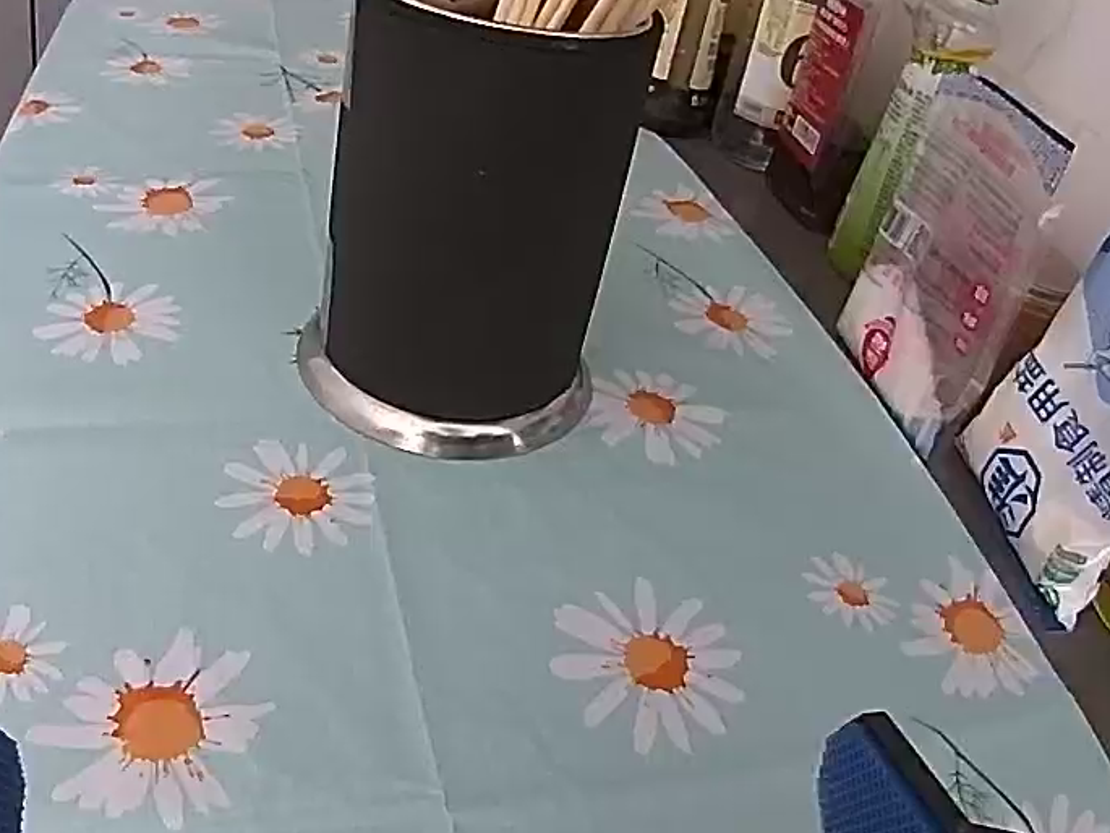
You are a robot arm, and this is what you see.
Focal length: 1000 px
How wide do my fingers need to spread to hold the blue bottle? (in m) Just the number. can't see any blue bottle
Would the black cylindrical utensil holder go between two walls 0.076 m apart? no
